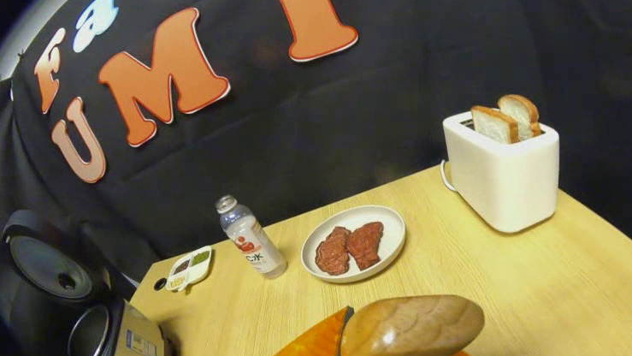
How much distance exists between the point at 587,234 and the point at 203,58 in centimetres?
84.5

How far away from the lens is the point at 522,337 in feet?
0.597

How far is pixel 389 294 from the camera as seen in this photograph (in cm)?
34.9

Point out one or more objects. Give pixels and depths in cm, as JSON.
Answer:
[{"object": "wooden spoon", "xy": [410, 335], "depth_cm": 6.6}, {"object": "table", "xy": [585, 303], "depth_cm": 16.1}]

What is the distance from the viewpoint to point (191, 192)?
0.742m

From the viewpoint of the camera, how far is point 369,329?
0.239ft

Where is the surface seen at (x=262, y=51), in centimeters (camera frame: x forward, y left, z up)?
(56.7, 13.6, 32.7)

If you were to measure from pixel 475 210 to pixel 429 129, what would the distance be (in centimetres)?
30.8

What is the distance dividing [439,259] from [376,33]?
1.780 ft

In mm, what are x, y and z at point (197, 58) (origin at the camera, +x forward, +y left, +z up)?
(568, 303, 325)

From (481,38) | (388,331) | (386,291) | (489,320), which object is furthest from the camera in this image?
(481,38)

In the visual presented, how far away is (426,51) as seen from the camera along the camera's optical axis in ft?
1.782

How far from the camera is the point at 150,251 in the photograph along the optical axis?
0.871 meters

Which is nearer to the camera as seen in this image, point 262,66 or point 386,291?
point 386,291

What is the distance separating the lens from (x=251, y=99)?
2.040ft

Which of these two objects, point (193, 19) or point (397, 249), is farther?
point (193, 19)

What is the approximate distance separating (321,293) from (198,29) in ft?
2.283

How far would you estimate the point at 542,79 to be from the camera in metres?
0.510
